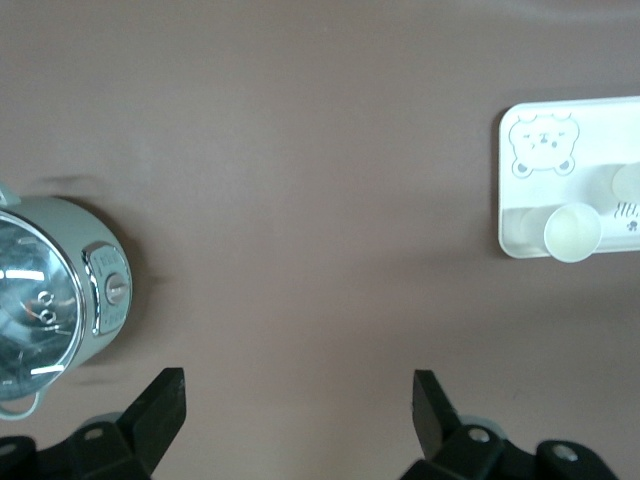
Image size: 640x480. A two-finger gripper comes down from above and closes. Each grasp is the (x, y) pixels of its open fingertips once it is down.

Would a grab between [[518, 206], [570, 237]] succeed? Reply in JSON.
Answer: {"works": false, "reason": "finger_hits_object"}

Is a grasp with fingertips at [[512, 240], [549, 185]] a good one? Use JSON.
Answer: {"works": false, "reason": "slips"}

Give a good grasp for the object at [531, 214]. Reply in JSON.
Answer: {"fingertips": [[551, 262], [568, 197]]}

